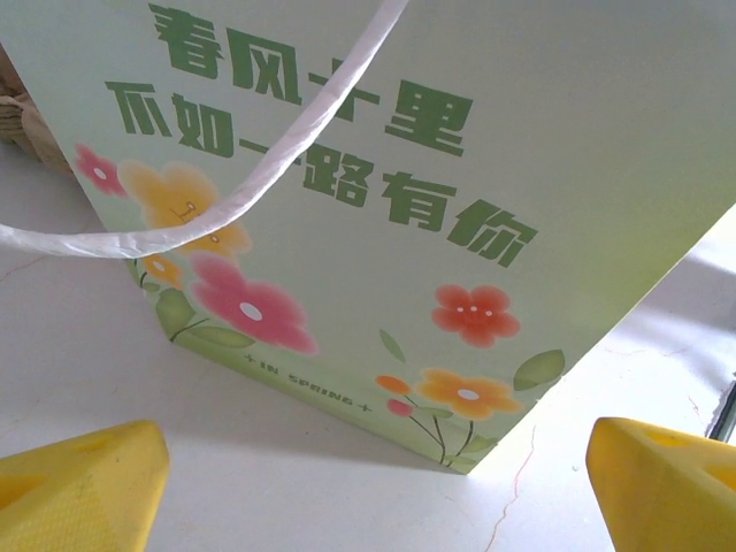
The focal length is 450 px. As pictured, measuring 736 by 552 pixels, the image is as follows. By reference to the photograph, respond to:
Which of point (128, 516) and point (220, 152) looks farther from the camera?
point (220, 152)

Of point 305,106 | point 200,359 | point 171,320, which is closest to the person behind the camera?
point 305,106

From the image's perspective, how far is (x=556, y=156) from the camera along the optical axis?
93 mm

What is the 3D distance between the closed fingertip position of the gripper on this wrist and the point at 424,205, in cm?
5.9

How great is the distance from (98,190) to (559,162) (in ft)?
0.542

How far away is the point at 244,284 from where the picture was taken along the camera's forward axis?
0.616 feet

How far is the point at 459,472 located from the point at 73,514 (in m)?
0.231

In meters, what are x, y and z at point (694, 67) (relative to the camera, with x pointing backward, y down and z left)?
(-0.073, -0.034, -0.053)

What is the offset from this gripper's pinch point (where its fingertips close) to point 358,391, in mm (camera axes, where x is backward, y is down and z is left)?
(-134, 24, 7)

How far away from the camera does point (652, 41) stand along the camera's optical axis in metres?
0.073

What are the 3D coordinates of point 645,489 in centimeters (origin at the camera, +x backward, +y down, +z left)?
(-7.6, 3.6, -4.7)

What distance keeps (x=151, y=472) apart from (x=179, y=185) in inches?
3.70

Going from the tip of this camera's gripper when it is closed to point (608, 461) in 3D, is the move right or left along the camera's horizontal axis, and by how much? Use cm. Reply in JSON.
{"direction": "right", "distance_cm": 4.5}

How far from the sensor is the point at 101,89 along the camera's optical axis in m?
0.129

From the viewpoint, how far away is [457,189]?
0.109 metres

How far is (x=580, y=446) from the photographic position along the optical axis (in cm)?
27.7

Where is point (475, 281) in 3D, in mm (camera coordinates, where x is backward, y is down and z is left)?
(-131, 2, -31)

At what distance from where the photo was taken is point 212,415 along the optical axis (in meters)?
0.267

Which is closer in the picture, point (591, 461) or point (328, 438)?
point (591, 461)

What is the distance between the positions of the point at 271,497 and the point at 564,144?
23.1 cm

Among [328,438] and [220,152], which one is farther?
[328,438]

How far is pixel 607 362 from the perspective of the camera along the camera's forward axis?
318 millimetres

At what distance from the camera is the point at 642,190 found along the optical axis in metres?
0.092

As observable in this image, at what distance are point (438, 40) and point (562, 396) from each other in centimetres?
27.3

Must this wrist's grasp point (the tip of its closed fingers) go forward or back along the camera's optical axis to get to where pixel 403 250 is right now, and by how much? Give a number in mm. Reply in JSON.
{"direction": "forward", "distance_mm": 40}

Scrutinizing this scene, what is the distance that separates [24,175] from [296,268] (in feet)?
1.139

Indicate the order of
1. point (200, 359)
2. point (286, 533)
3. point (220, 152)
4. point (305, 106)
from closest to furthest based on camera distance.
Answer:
point (305, 106) → point (220, 152) → point (286, 533) → point (200, 359)
